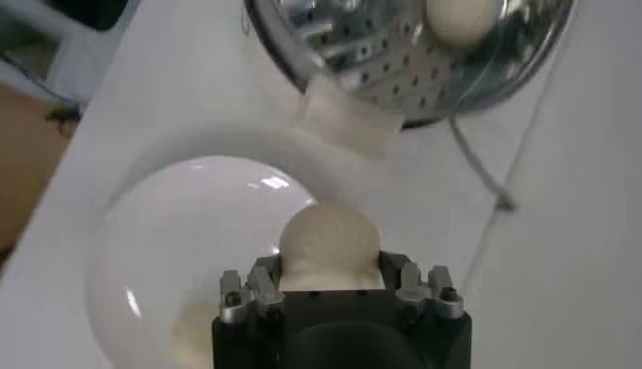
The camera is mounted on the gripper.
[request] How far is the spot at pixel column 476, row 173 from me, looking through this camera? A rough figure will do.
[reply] ~54 cm
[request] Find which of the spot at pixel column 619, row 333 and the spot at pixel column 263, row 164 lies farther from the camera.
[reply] The spot at pixel column 619, row 333
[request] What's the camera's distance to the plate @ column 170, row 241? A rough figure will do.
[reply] ~42 cm
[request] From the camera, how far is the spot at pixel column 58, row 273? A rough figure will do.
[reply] ~39 cm
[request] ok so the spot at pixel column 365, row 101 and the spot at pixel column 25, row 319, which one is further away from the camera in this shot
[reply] The spot at pixel column 25, row 319
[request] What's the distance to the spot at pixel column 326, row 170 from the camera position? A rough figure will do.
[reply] ~48 cm
